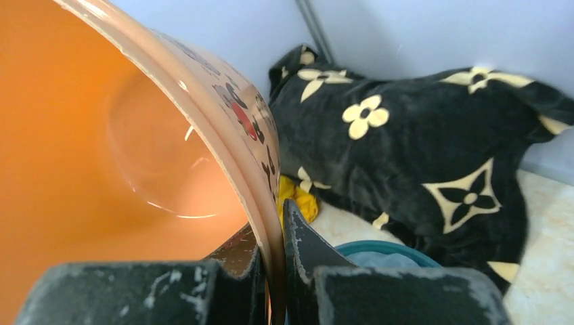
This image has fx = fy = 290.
**Question:** From this vantage point, how far off is the spot at x=558, y=61, in inches?
**Answer:** About 18.8in

**Question:** the spot at x=313, y=243 or the spot at x=224, y=32 nearer to camera
**Answer:** The spot at x=313, y=243

**Question:** Tell me if the spot at x=361, y=160 is beyond 10in from the camera. Yes or no?
**Answer:** Yes

**Question:** From the camera, how far is the spot at x=418, y=80, in inches?
**Answer:** About 25.8in

